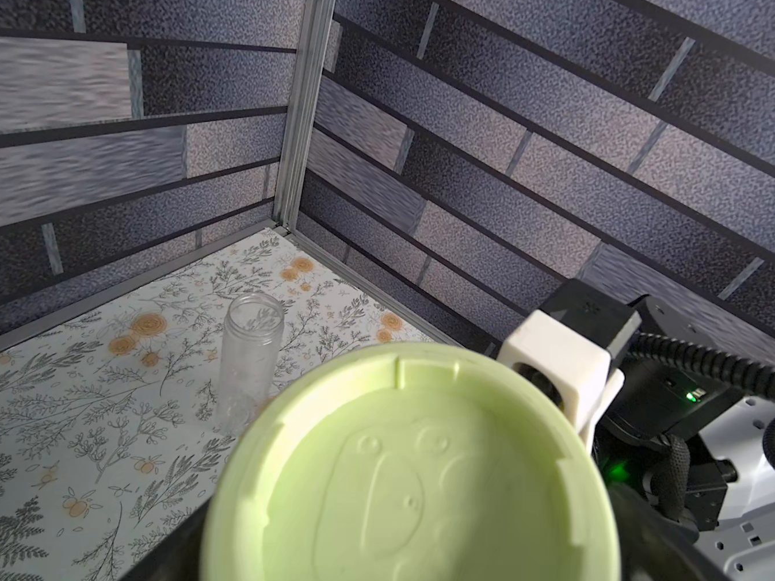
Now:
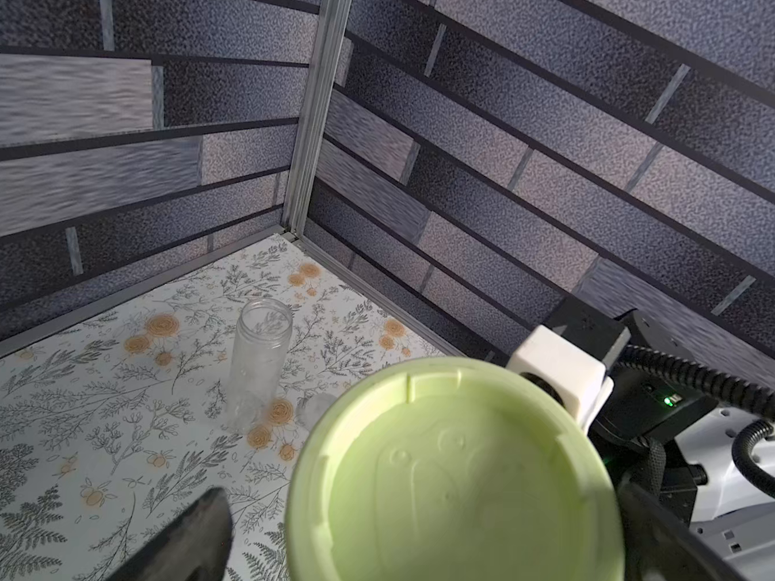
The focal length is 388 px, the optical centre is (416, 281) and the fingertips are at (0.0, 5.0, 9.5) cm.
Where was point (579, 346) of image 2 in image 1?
[580, 332]
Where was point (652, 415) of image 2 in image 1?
[673, 411]
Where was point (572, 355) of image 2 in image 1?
[571, 343]
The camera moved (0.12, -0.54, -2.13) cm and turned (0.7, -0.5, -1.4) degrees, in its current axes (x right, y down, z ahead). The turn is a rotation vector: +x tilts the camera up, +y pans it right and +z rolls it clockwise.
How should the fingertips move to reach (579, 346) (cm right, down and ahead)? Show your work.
Match in image 1: (580, 332)
Lens distortion: small
With the camera's turn undone = (580, 332) rotated by (-0.7, 0.5, 1.4) degrees = (583, 341)
Parallax in y = 341 - 346 = -5 px, too small to triangulate
Depth ~ 15.1 cm
Right of the camera ~ 6.3 cm
Down from the camera ~ 2.3 cm
From the fingertips = (right, down, depth) - fingertips = (6.3, 2.3, 15.1) - (0.0, 5.0, 9.5) = (6.3, -2.7, 5.6) cm
Between the fingers? no
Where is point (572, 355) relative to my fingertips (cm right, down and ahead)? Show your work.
Match in image 1: (571, 343)
Lens distortion: small
With the camera's turn undone = (571, 343) rotated by (-0.7, 0.5, 1.4) degrees = (574, 352)
Parallax in y = 352 - 355 = -3 px, too small to triangulate
Depth ~ 14.7 cm
Right of the camera ~ 5.9 cm
Down from the camera ~ 2.6 cm
From the fingertips = (right, down, depth) - fingertips = (5.9, 2.6, 14.7) - (0.0, 5.0, 9.5) = (5.9, -2.4, 5.2) cm
Between the fingers? no
